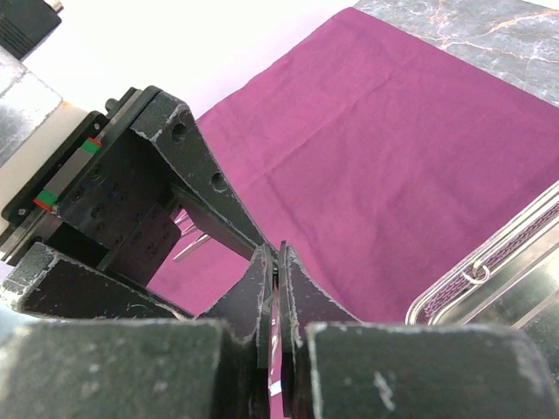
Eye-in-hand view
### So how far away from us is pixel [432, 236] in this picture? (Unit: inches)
15.2 inches.

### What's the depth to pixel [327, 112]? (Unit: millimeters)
566 millimeters.

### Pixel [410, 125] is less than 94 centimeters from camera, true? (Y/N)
Y.

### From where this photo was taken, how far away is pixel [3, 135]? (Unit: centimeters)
11.4 centimeters.

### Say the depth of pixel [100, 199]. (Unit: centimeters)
14.4 centimeters.

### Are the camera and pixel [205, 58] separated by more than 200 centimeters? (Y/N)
N.

